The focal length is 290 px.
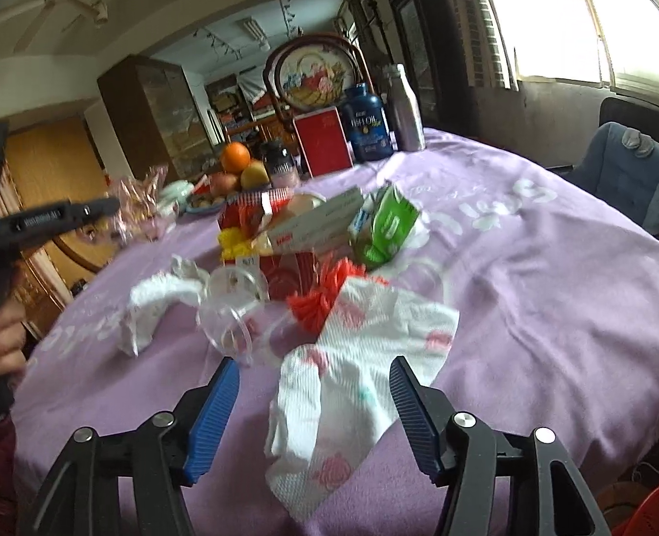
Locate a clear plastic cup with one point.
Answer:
[231,310]

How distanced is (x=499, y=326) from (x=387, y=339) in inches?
3.17

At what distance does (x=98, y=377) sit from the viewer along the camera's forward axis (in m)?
0.234

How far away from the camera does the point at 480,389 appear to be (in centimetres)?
13.4

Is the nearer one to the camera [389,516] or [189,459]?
[189,459]

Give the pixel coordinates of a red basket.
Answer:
(657, 516)

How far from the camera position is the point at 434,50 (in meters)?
1.322

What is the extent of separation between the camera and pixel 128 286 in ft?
1.413

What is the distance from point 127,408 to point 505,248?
1.216ft

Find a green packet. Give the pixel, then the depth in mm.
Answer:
(386, 228), 268 mm

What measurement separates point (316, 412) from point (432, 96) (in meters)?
2.084

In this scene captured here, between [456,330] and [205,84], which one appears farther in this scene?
[205,84]

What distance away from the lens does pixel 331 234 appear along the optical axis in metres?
0.276

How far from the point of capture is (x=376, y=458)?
119 mm

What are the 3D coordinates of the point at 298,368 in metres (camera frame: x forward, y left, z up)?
(0.139, 0.015, -0.050)

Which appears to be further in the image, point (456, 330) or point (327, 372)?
point (456, 330)

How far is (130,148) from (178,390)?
2691mm

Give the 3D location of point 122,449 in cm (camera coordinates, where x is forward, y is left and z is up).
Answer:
(5.5, 5.8, -5.0)

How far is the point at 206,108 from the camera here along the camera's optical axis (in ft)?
14.004

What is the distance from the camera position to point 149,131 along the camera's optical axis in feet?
6.470
